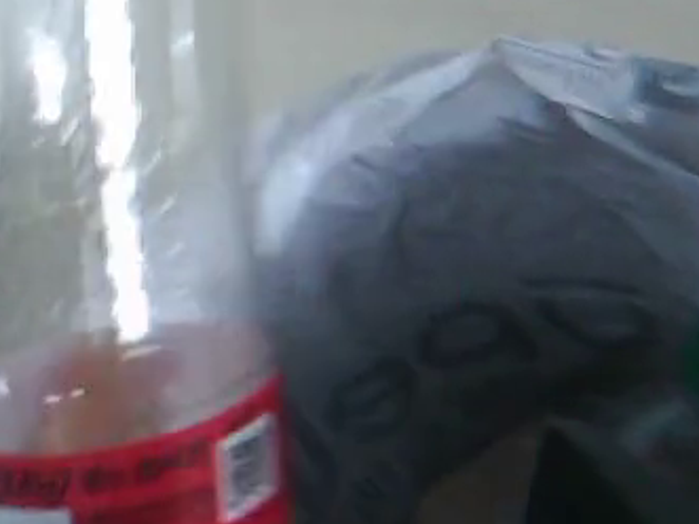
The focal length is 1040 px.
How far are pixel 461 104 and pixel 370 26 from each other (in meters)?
0.415

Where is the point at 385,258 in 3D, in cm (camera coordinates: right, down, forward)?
(1.3, -0.1, 37.8)

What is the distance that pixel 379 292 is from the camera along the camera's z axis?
39.4 cm

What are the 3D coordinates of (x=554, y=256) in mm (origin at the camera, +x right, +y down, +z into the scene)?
(70, -2, 370)

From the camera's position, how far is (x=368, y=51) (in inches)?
27.48

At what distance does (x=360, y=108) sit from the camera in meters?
0.322

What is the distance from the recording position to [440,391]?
0.447 metres

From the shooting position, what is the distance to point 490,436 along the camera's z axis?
1.524 ft

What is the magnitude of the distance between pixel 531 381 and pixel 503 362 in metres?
0.016

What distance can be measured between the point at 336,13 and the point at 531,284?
0.397 metres

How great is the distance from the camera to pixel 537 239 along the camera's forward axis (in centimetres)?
36.2

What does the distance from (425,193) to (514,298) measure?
0.247 ft

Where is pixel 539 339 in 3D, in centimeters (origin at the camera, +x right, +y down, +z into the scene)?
(7.4, 3.0, 42.2)

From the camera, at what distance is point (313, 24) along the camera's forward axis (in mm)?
740

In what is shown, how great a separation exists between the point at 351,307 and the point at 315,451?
0.251 feet

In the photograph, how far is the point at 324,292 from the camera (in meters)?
0.383

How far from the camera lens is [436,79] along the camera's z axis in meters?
0.307

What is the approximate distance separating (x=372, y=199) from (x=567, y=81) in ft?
0.277
